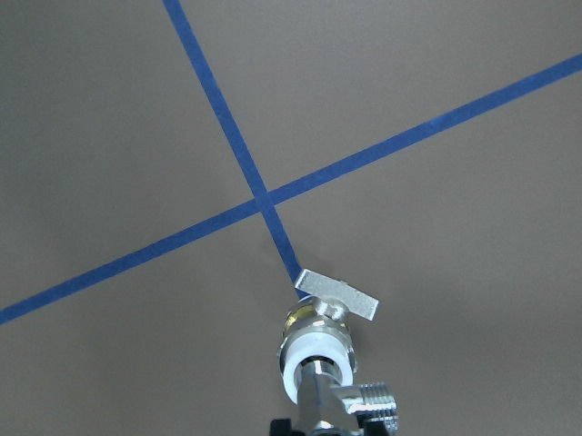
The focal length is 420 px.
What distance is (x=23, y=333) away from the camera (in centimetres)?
30.3

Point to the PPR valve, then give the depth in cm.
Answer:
[316, 343], 20.3 cm

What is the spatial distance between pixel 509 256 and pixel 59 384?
13.01 inches

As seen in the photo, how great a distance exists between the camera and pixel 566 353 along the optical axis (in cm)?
28.4

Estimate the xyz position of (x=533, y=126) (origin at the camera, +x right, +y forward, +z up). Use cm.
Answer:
(15.7, 27.2, 5.8)

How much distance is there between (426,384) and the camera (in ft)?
0.954

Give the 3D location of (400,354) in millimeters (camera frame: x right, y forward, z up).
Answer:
(76, 290, -96)

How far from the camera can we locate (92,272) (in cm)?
29.7

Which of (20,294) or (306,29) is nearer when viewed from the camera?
(306,29)

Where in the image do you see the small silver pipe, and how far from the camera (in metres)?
(326, 400), 0.160 metres

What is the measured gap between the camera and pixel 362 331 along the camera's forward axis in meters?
0.290

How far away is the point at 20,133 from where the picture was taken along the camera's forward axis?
0.952 ft

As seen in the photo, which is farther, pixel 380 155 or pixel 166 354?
pixel 166 354

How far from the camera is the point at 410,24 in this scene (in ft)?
0.887

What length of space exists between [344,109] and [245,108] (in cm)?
6.5

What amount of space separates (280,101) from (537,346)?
0.241 m

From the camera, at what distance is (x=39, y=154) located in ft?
0.954

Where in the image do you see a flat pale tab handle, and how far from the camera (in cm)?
(338, 296), 23.4 cm

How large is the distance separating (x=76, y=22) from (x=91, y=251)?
6.14 inches
